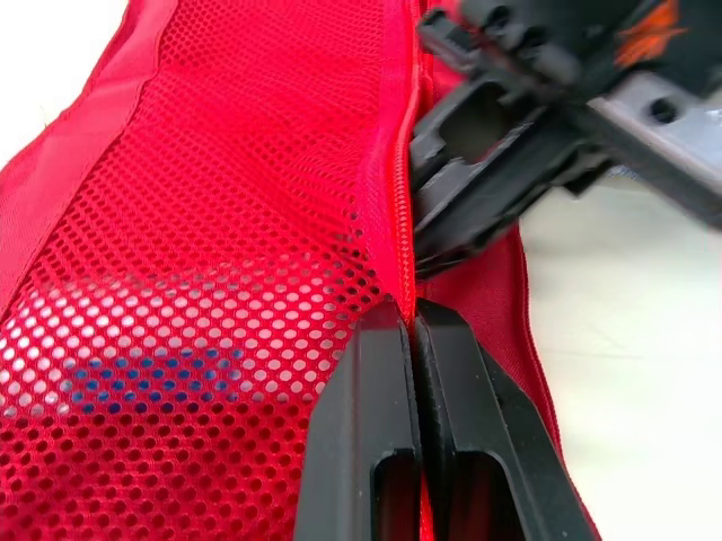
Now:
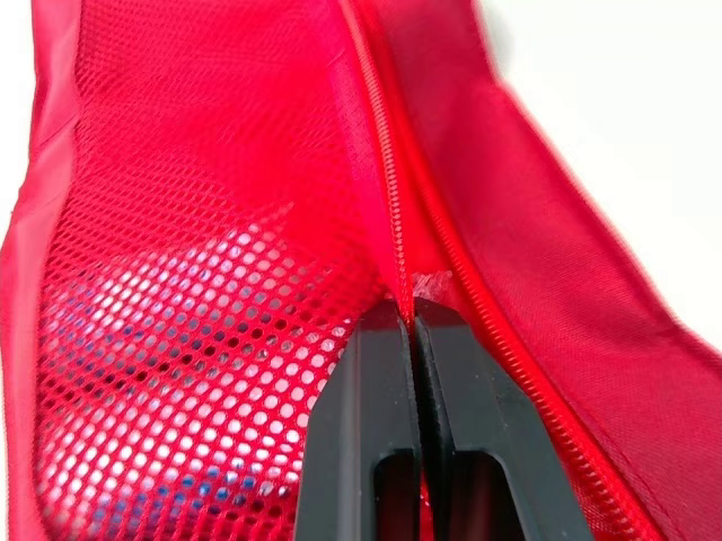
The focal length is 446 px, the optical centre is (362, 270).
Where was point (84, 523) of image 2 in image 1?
out of view
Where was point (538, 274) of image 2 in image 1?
hidden
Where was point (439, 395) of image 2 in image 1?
on the gripper
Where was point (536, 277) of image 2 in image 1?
hidden
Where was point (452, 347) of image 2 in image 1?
on the gripper
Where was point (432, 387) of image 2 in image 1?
on the gripper
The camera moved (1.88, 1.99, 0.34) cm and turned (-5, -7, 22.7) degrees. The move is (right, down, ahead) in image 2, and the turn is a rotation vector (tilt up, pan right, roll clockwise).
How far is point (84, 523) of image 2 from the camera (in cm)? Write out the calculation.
In image 1: out of view, so can't triangulate
Estimated depth ≈ 9.7 cm
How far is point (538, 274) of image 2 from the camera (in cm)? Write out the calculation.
In image 1: hidden, so can't triangulate
Estimated depth ≈ 10.2 cm
